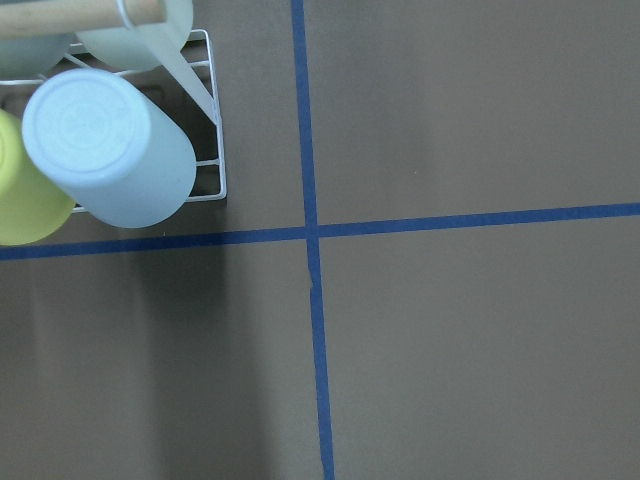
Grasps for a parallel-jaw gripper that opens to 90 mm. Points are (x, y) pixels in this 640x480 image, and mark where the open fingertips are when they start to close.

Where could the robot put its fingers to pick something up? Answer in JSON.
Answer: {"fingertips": [[52, 188], [179, 103]]}

